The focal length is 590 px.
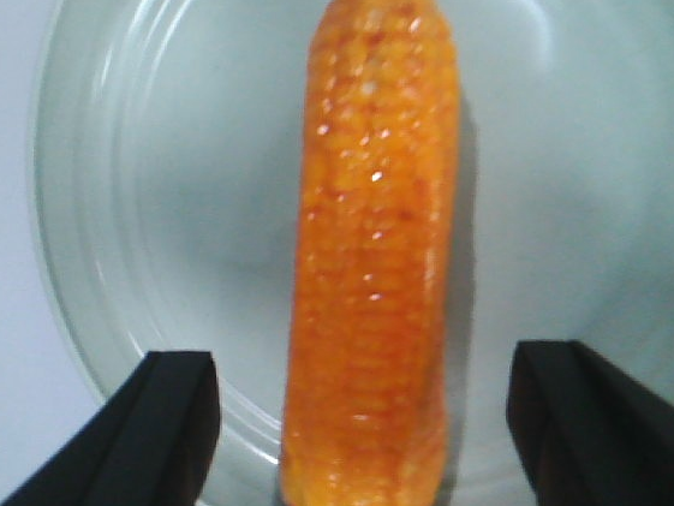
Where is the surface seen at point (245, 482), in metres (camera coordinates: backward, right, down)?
(-0.176, -0.026, 0.066)

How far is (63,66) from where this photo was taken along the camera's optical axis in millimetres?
176

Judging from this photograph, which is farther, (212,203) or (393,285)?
(212,203)

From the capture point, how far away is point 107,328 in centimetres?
18.8

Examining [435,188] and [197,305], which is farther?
[197,305]

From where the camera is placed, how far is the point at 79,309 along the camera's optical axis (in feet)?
0.609

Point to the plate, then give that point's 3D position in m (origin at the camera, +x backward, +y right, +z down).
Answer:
(149, 172), at (-0.190, -0.060, -0.026)

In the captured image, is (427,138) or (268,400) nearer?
(427,138)

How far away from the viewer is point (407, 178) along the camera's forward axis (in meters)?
0.131

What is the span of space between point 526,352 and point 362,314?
0.040m

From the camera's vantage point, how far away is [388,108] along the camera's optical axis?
0.130 metres

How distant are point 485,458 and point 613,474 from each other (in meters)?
0.089

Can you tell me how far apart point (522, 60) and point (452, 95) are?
0.033 m

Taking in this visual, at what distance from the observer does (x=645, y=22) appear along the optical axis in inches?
5.52

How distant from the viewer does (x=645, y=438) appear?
0.262ft

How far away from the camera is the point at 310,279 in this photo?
137 mm

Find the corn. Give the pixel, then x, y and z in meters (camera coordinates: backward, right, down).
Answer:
[371,255], at (-0.132, 0.008, 0.001)

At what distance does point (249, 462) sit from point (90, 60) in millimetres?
129

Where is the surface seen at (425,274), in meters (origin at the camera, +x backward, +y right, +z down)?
(-0.134, 0.020, 0.005)
